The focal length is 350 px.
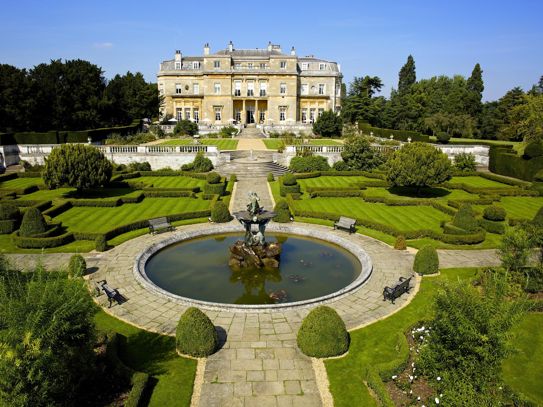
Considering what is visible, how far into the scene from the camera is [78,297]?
7.16 metres

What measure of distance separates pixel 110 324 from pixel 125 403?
174 inches

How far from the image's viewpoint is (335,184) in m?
34.4

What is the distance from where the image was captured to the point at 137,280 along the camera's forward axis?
15.4 meters

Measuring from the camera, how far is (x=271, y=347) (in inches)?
434

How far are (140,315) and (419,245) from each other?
15.2 meters

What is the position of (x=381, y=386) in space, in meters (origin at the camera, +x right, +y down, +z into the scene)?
(2.84, 4.73, 9.08)

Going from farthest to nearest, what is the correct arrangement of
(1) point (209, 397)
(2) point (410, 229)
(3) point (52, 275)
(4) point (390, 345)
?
(2) point (410, 229) → (3) point (52, 275) → (4) point (390, 345) → (1) point (209, 397)

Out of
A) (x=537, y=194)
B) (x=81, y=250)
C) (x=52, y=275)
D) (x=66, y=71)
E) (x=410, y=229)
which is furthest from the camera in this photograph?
(x=66, y=71)

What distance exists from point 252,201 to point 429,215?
14.4 meters

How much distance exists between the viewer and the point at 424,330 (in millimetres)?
11179

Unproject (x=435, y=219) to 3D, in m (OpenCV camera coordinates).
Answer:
(11.53, 1.11, 24.82)

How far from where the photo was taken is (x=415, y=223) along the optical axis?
24.1 m

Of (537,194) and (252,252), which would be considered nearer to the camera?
(252,252)

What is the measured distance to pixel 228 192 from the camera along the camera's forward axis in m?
30.9

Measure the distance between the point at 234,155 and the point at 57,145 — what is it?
20.2 m

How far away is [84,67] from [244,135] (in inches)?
1048

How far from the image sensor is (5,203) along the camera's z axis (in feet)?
76.2

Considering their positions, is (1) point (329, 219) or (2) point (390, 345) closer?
(2) point (390, 345)

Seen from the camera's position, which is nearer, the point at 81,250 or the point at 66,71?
the point at 81,250

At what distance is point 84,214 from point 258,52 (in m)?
58.4

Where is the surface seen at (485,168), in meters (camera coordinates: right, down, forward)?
(26.02, -4.32, 43.08)

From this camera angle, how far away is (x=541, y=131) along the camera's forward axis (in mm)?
37673
